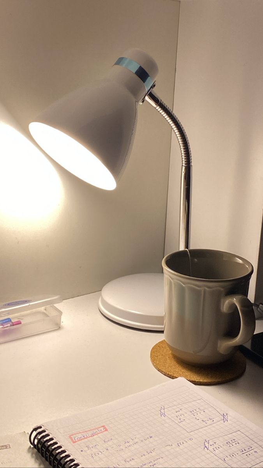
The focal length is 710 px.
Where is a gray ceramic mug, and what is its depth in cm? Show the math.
Position in the image: (206, 304)
Endpoints: (205, 249), (207, 363)
Span in the image = √((207 − 205)² + (363 − 249)²) = 114 px
Actual span ≈ 11.8 cm
Depth = focal length × actual span ÷ span in the image = 710 × 11.8 ÷ 114 = 73.5 cm
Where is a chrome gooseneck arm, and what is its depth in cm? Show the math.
Position in the image: (184, 169)
Endpoints: (153, 86), (188, 246)
Span in the image = √((188 − 153)² + (246 − 86)²) = 164 px
Actual span ≈ 19.2 cm
Depth = focal length × actual span ÷ span in the image = 710 × 19.2 ÷ 164 = 83.1 cm
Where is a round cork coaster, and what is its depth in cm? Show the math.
Position in the image: (196, 371)
Endpoints: (151, 360), (242, 373)
Span in the image = √((242 − 151)² + (373 − 360)²) = 92 px
Actual span ≈ 9.7 cm
Depth = focal length × actual span ÷ span in the image = 710 × 9.7 ÷ 92 = 74.9 cm
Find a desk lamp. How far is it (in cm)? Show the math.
Position in the image: (104, 161)
Endpoints: (101, 81), (143, 327)
Span in the image = √((143 − 101)² + (327 − 81)²) = 250 px
Actual span ≈ 25.3 cm
Depth = focal length × actual span ÷ span in the image = 710 × 25.3 ÷ 250 = 71.9 cm
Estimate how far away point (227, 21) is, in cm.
85.2
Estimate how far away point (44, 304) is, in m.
0.850
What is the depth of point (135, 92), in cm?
72.0
